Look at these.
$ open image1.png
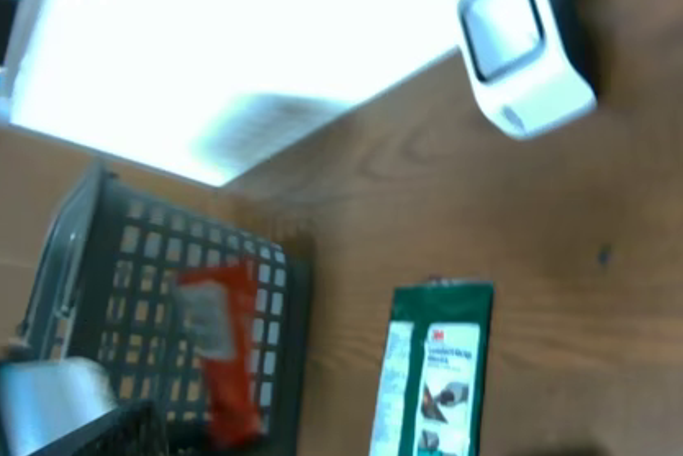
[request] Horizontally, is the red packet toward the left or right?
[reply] Left
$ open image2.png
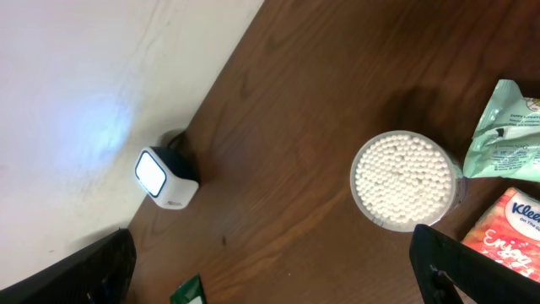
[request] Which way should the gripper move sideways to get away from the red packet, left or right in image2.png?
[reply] Left
